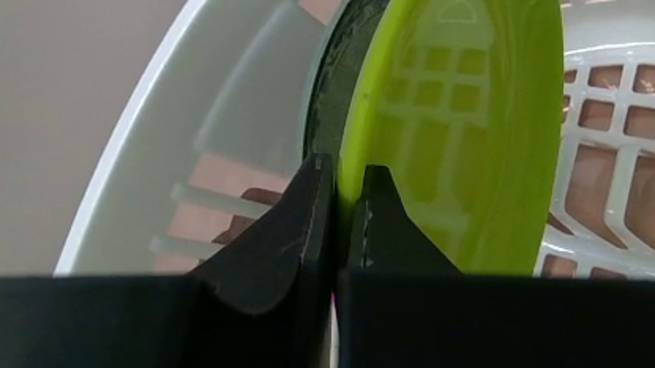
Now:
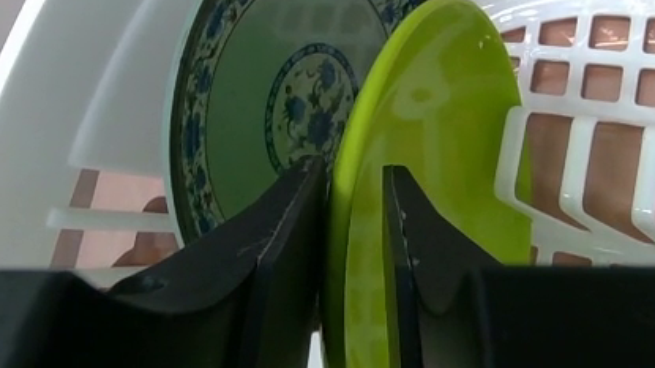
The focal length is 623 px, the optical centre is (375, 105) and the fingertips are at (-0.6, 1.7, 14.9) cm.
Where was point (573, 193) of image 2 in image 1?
[616, 213]
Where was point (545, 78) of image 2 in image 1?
[592, 115]
